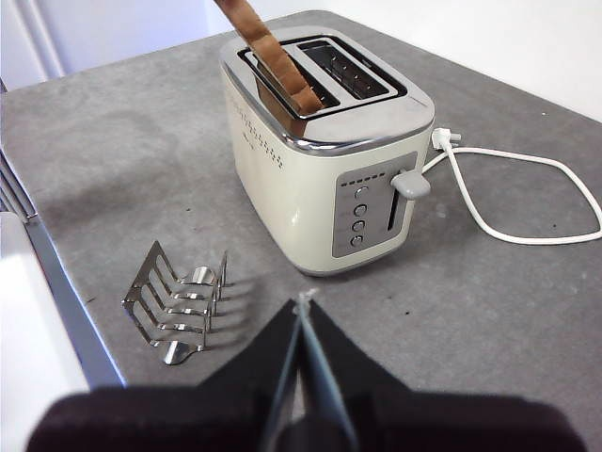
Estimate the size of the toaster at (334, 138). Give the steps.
Real span ≈ 27.9 cm
Edge pixels: (317, 27), (355, 266)
Span in pixels = √((355 - 317)² + (266 - 27)²) = 242 px
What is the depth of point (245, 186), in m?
0.539
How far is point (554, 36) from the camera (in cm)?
69.0
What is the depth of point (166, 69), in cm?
82.9
